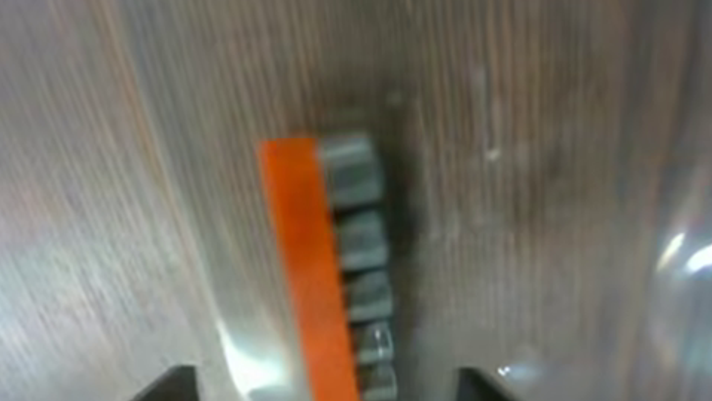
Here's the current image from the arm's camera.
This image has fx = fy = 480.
the spot at pixel (48, 156) range from camera:
115 millimeters
camera-to-spot at pixel (394, 269) distance:
124 millimeters
measured depth of the spot at pixel (620, 156):
111 millimeters
depth to the spot at pixel (127, 168):
116 millimeters
